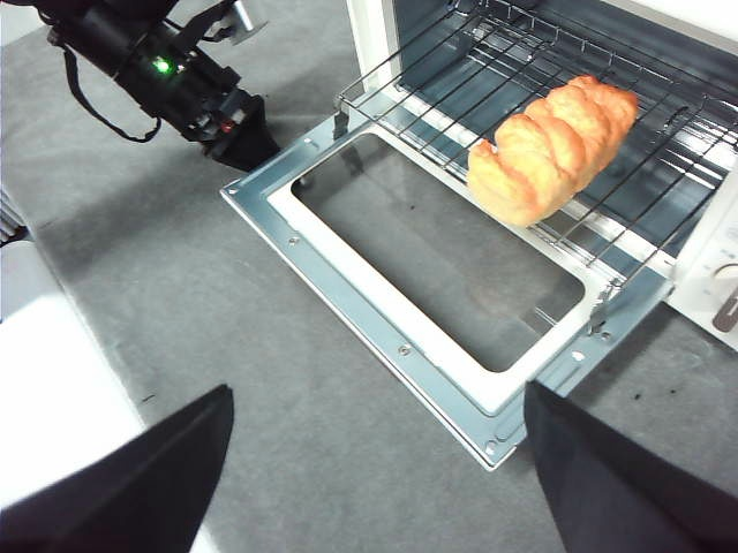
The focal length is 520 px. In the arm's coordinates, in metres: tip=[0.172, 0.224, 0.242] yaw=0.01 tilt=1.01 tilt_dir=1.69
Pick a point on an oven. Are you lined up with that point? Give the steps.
Oven: at (475, 305)
Going straight down, the gripper lands at: (445, 551)
Offset right in the image ≈ 0.036 m
Offset up in the image ≈ 0.159 m
Image right, in the arm's axes = (cos(yaw), sin(yaw)) = (cos(0.01), sin(0.01)) = (1.000, 0.010)
Image up, in the arm's axes = (-sin(yaw), cos(yaw)) = (-0.010, 1.000)
Move = offset right × image right + offset up × image up = 0.036 × (1.000, 0.010) + 0.159 × (-0.010, 1.000) = (0.034, 0.159) m
Target = tip + move = (0.172, 0.224) + (0.034, 0.159) = (0.206, 0.383) m
Distance to move = √(0.034² + 0.159²) = 0.163 m
Lined up (within 0.02 m)? 0.163 ≥ 0.02, so no
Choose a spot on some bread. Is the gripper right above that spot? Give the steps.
Bread: at (555, 144)
Going straight down, the gripper lands at: (445, 551)
Offset right in the image ≈ 0.083 m
Offset up in the image ≈ 0.181 m
Image right, in the arm's axes = (cos(yaw), sin(yaw)) = (cos(0.01), sin(0.01)) = (1.000, 0.010)
Image up, in the arm's axes = (-sin(yaw), cos(yaw)) = (-0.010, 1.000)
Move = offset right × image right + offset up × image up = 0.083 × (1.000, 0.010) + 0.181 × (-0.010, 1.000) = (0.081, 0.182) m
Target = tip + move = (0.172, 0.224) + (0.081, 0.182) = (0.253, 0.406) m
Distance to move = √(0.081² + 0.182²) = 0.199 m
Lined up (within 0.02 m)? 0.199 ≥ 0.02, so no
